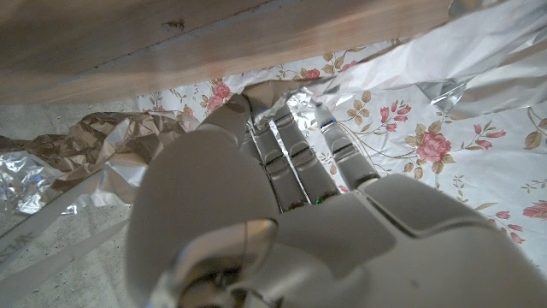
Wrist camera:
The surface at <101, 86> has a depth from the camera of 17 in.
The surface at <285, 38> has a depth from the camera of 11 in.
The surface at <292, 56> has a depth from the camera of 16 in.
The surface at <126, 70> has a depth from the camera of 14 in.
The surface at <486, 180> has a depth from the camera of 15 in.
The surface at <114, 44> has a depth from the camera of 9 in.
